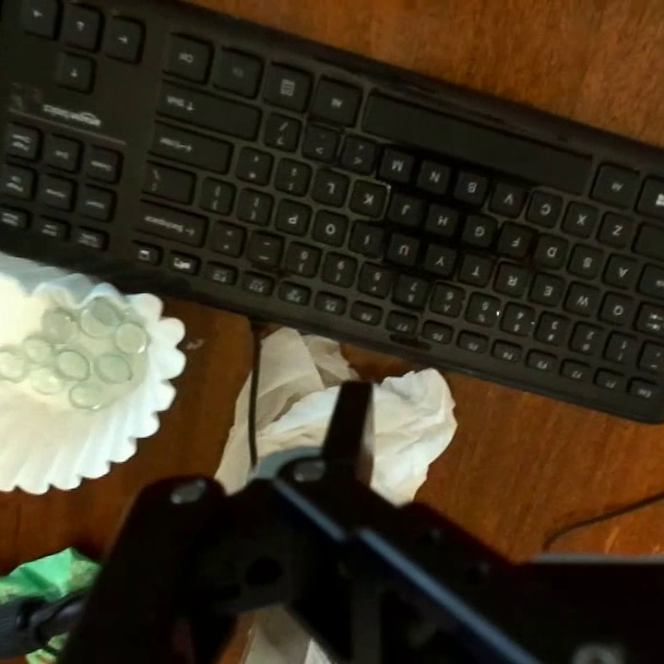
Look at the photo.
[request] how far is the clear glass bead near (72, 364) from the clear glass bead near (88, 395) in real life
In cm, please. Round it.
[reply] approx. 2 centimeters
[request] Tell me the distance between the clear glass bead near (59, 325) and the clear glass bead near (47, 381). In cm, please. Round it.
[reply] approx. 4 centimeters
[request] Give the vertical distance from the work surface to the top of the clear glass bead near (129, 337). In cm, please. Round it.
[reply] approx. 3 centimeters
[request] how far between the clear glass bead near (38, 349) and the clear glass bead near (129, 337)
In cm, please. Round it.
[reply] approx. 6 centimeters
